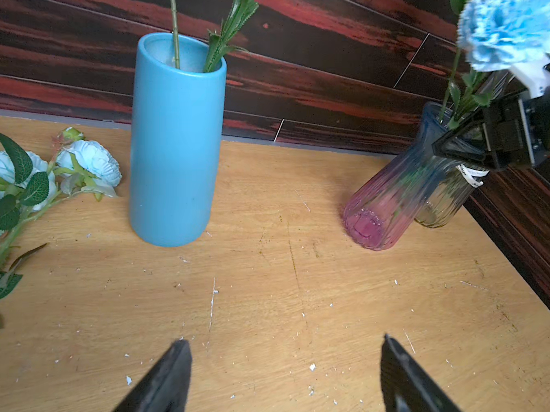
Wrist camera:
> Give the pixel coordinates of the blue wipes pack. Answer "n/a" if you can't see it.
n/a
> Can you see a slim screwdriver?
No.
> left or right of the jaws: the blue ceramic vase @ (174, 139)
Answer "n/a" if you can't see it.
Left.
